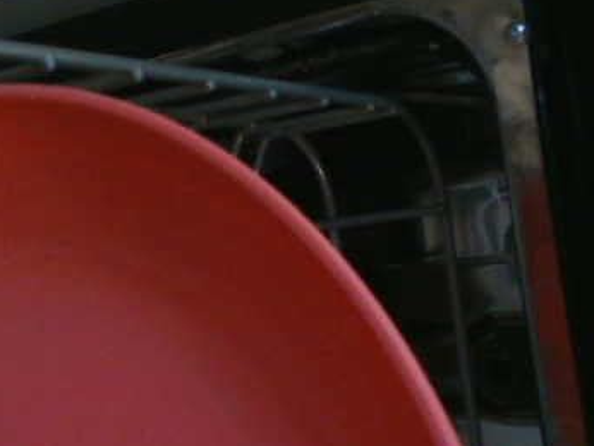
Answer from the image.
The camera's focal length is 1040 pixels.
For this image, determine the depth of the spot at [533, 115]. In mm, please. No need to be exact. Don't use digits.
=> three hundred forty-three millimetres
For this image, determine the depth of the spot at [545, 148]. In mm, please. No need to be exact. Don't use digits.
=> three hundred forty-one millimetres
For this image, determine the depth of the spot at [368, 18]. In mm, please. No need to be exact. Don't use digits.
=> three hundred seventy-eight millimetres
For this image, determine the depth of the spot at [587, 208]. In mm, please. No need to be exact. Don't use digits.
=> three hundred forty-three millimetres
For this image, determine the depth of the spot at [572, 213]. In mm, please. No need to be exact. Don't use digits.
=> three hundred forty-two millimetres
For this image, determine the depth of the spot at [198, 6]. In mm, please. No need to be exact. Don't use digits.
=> four hundred eleven millimetres
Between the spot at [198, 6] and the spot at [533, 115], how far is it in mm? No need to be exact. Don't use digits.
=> one hundred forty-four millimetres
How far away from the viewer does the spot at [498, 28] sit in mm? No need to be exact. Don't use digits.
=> three hundred forty-eight millimetres
